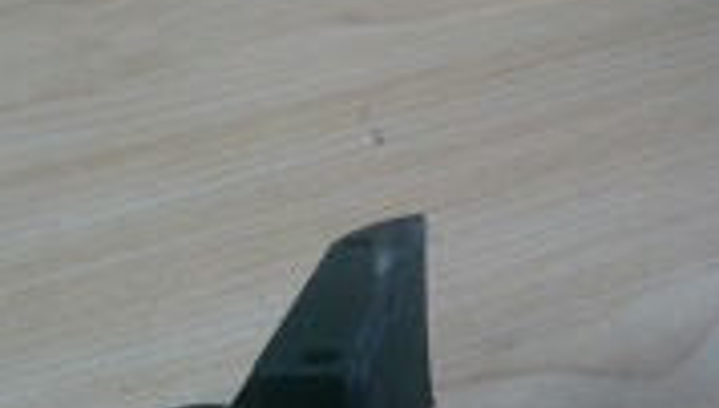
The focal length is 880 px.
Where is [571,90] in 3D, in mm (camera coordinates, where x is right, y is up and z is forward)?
(45, 24, 182)

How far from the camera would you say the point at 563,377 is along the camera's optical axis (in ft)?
0.46

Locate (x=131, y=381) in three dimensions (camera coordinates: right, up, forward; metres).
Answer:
(-0.037, -0.030, 0.154)

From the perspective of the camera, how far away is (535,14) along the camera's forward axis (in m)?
0.20

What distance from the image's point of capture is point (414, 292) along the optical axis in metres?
0.10

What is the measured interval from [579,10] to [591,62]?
1.8 centimetres

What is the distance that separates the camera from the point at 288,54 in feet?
0.67

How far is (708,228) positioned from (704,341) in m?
0.03

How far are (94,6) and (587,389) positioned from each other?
0.15 meters

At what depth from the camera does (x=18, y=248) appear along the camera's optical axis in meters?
0.18

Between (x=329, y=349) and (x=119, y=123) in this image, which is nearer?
(x=329, y=349)

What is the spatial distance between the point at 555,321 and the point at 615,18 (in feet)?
0.27

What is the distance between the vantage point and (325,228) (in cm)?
16.9

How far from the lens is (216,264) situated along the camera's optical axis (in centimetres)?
16.8

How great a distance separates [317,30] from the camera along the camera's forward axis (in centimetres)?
20.8

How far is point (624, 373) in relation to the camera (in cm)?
13.8

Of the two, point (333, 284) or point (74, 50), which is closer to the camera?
point (333, 284)

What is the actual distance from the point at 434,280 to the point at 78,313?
6.3cm

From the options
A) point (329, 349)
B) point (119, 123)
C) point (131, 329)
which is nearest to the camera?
point (329, 349)

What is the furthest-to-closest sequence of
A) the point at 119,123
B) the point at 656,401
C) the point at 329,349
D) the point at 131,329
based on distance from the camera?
the point at 119,123
the point at 131,329
the point at 656,401
the point at 329,349

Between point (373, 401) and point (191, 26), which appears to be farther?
point (191, 26)

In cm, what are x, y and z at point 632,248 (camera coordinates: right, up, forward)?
(5.0, -0.8, 15.4)

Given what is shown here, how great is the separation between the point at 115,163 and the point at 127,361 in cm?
4.8
